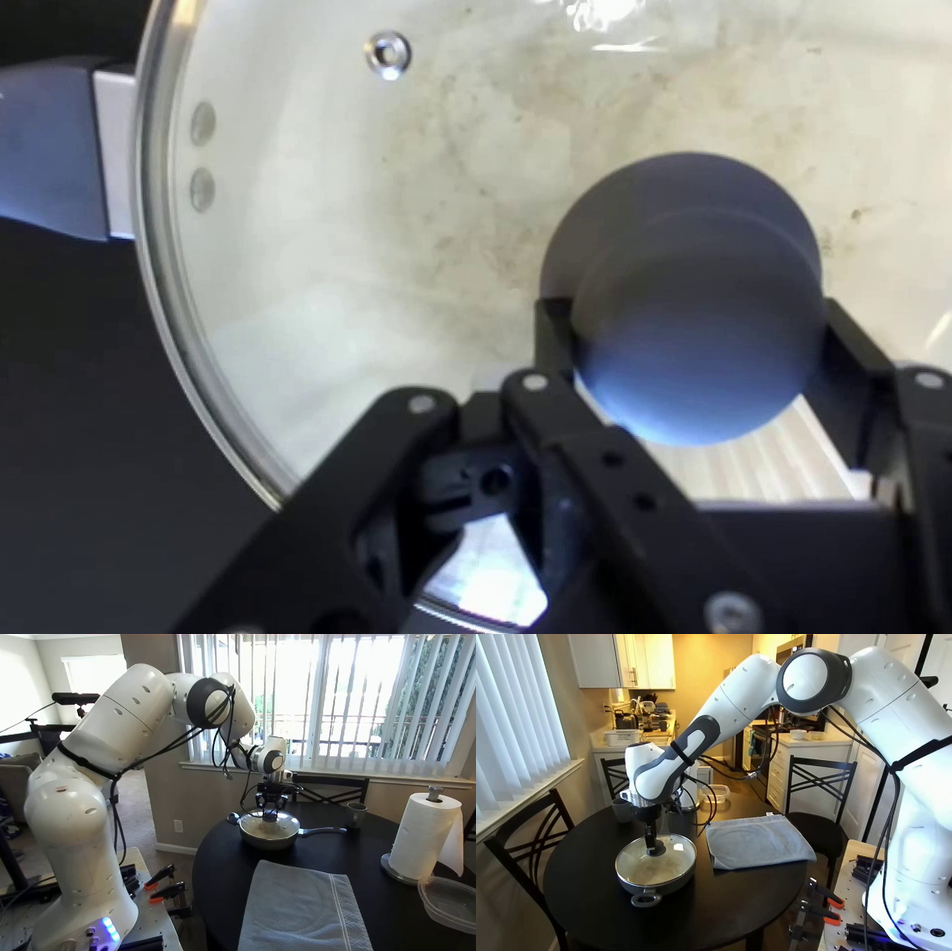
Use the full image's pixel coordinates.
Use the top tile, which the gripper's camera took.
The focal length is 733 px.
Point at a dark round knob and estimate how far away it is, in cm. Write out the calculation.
Position in the image: (686, 288)
Opposite edges: (628, 165), (757, 428)
Span in pixels = √((757 − 628)² + (428 − 165)²) = 293 px
Actual span ≈ 6.2 cm
Depth = focal length × actual span ÷ span in pixels = 733 × 6.2 ÷ 293 = 15.5 cm
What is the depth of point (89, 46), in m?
0.237
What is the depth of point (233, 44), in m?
0.186
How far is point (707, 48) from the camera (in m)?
0.241
